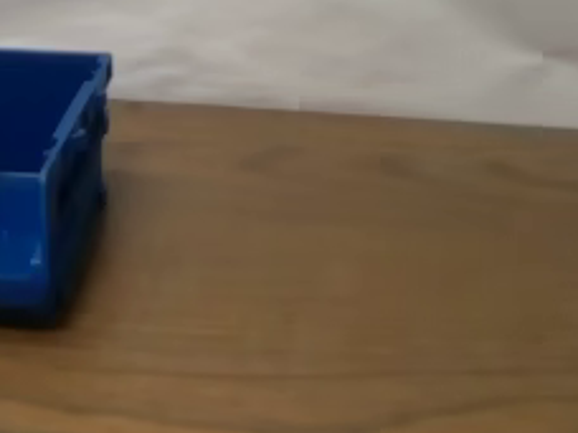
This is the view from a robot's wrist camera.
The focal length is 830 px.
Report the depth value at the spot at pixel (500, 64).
I'd estimate 59.8 cm.
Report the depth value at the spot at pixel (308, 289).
I'd estimate 42.5 cm.
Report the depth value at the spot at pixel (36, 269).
I'd estimate 34.6 cm.
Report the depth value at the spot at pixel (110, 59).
I'd estimate 45.1 cm.
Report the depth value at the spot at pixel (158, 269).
I'd estimate 42.9 cm.
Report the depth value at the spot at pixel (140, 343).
I'd estimate 37.7 cm.
